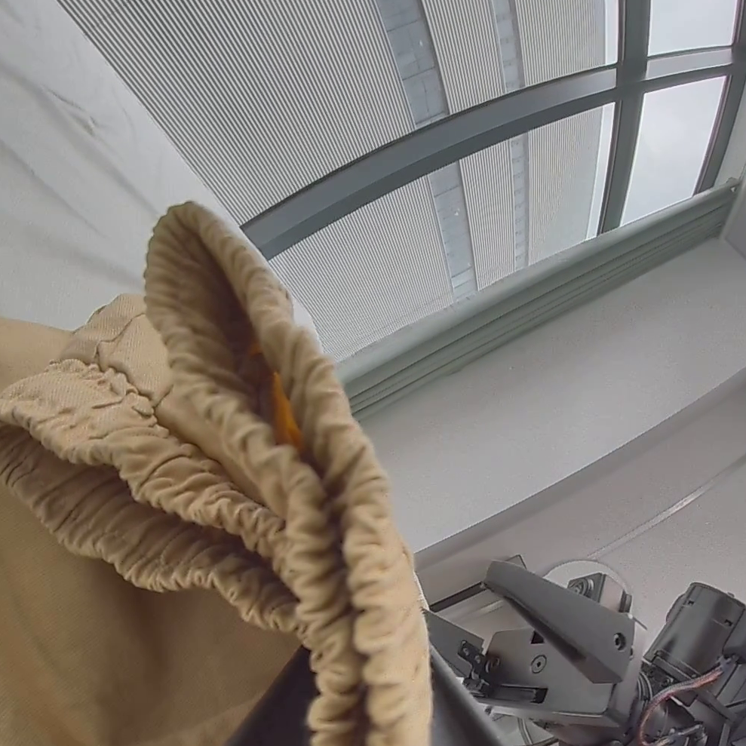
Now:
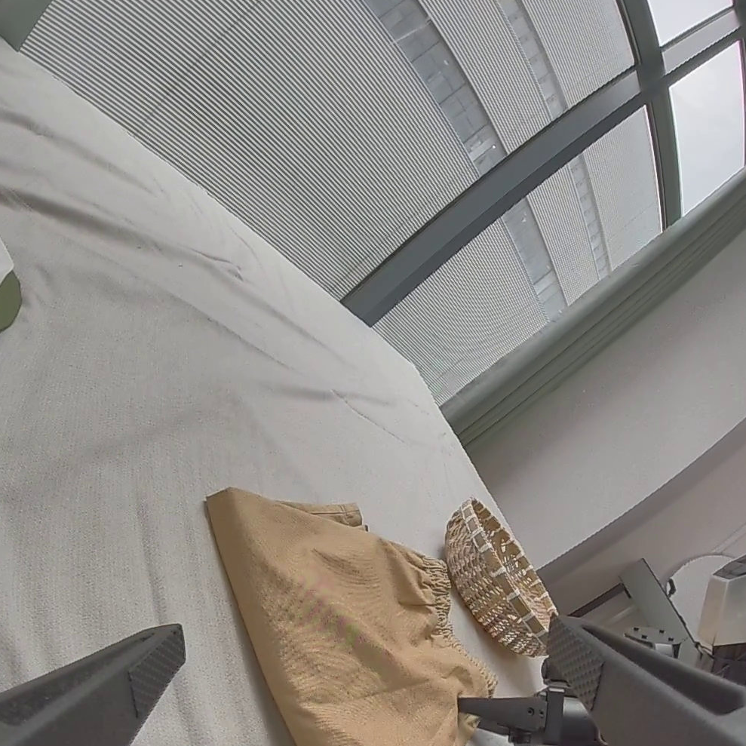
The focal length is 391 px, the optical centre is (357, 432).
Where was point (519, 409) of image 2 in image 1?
[411, 387]
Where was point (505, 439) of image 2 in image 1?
[393, 415]
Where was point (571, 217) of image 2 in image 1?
[500, 196]
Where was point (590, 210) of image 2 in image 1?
[521, 194]
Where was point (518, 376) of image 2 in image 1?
[416, 350]
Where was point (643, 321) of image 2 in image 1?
[552, 322]
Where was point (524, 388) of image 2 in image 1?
[420, 365]
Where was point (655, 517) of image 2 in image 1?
[531, 516]
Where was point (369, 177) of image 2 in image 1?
[296, 91]
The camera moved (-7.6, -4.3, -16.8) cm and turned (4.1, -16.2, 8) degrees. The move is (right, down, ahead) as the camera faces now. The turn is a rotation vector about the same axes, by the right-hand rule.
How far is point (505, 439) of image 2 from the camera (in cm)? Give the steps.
Same point in image 1: (393, 415)
Lens distortion: small
With the camera's turn undone = (393, 415) rotated by (-4.1, 16.2, -8) degrees = (509, 430)
Shift in y = 430 - 439 = -9 px, too small to triangulate
Estimated depth: about 207.5 cm
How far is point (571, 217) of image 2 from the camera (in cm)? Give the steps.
Same point in image 1: (500, 196)
Lens distortion: too large to triangulate
Estimated depth: about 137.0 cm
